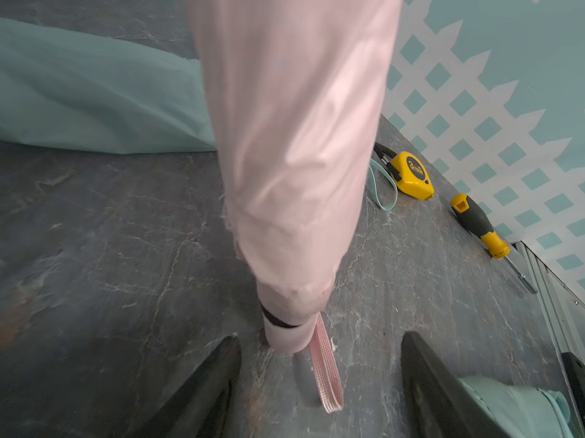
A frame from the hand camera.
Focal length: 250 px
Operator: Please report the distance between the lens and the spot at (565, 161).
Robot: The spot at (565, 161) is at a depth of 35.5cm.
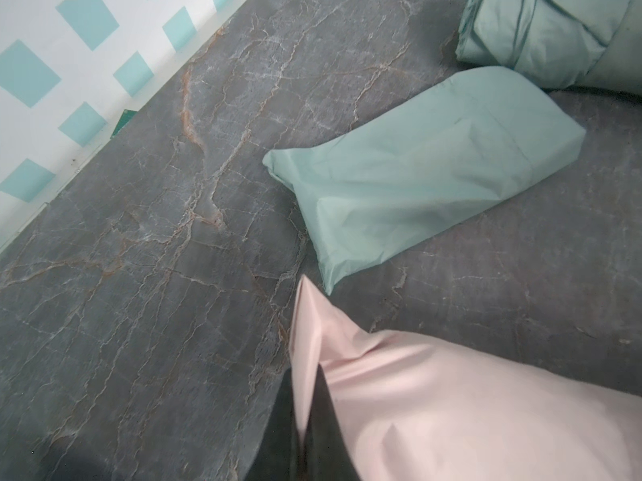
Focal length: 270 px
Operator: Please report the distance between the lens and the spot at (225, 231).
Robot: The spot at (225, 231) is at a depth of 17.4cm.
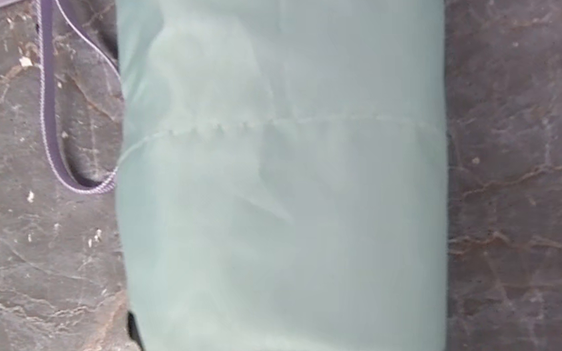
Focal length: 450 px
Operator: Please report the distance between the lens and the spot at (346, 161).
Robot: The spot at (346, 161) is at a depth of 8.0cm.
